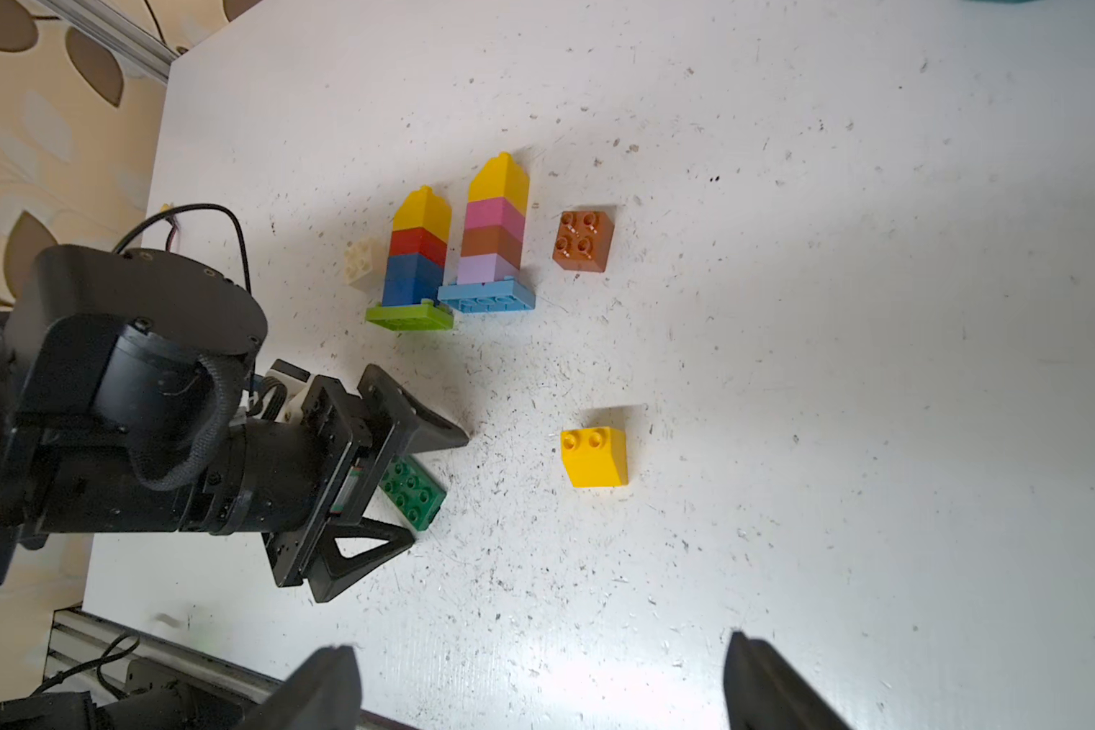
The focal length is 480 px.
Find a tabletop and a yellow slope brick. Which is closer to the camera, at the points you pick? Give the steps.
Tabletop: at (878, 351), depth ~ 24.9 cm
Yellow slope brick: at (596, 458), depth ~ 28.0 cm
Depths: 24.9 < 28.0
Answer: tabletop
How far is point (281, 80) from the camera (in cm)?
55.1
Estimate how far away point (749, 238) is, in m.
0.29
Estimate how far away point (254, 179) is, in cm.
54.5
